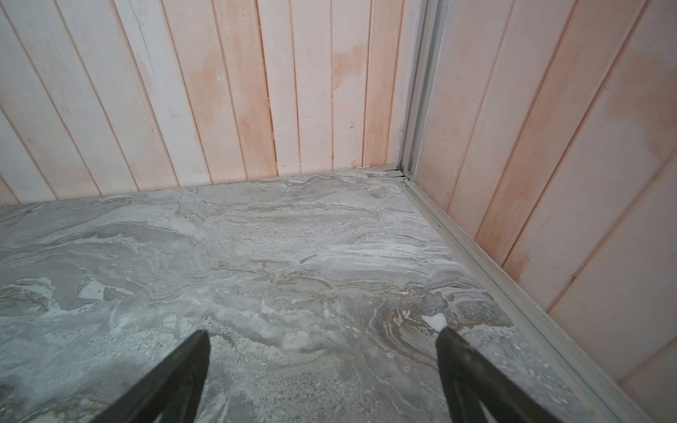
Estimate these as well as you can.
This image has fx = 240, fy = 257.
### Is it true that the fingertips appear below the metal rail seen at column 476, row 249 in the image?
yes

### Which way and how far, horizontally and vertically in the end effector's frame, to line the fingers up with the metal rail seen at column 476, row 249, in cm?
right by 20.7 cm, down by 10.8 cm

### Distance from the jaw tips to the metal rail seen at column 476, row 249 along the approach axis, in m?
0.213 m

